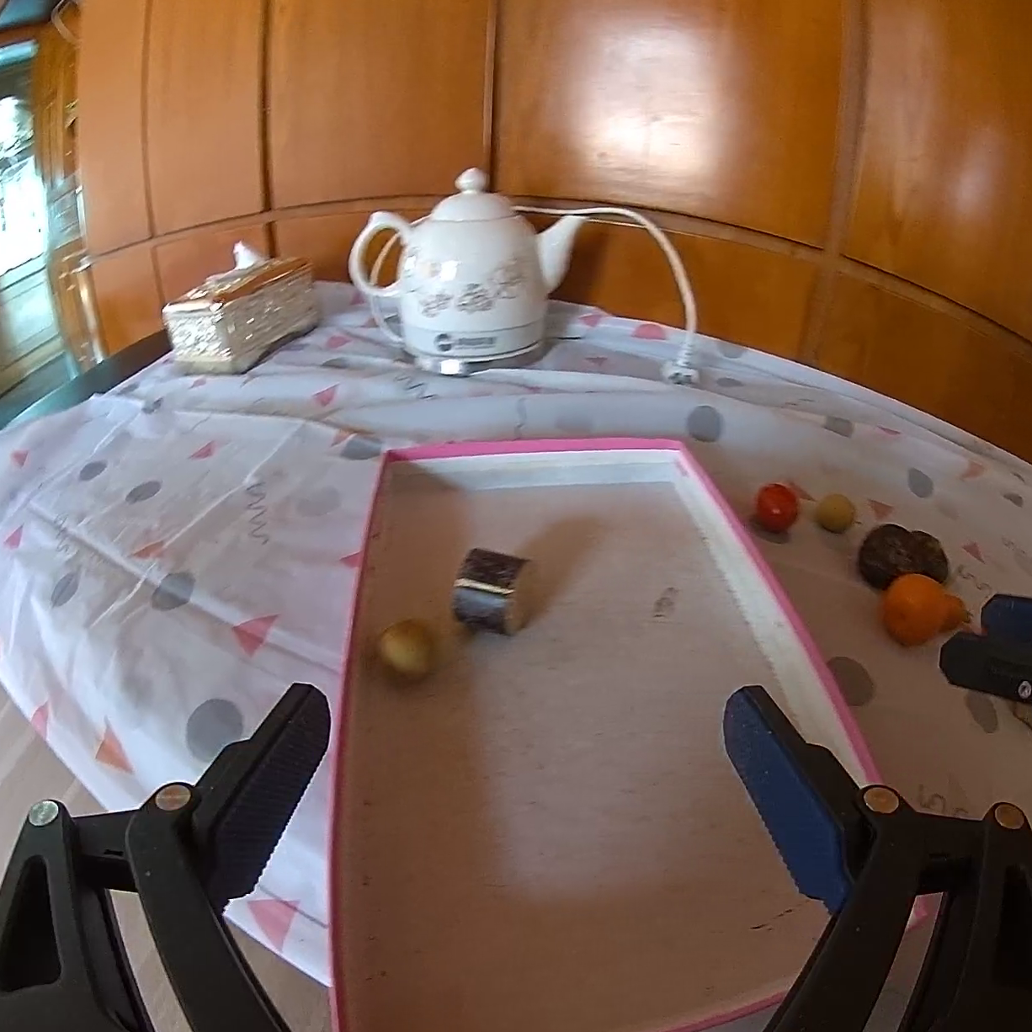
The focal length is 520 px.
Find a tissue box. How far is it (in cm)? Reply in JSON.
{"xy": [223, 325], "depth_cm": 44.7}
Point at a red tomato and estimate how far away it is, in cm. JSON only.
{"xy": [774, 507], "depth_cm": 29.2}
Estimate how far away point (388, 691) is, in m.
0.20
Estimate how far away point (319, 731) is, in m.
0.10
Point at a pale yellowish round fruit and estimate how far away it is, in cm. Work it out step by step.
Position in the image: (405, 644)
Edges: (406, 619), (406, 677)
Span in pixels = 677 - 619 = 58 px
Real span ≈ 2.4 cm
Depth = focal length × real span / span in pixels = 520 × 2.4 / 58 = 21.5 cm
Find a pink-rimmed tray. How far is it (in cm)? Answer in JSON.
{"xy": [555, 864], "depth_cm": 15.2}
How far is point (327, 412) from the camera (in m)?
0.40
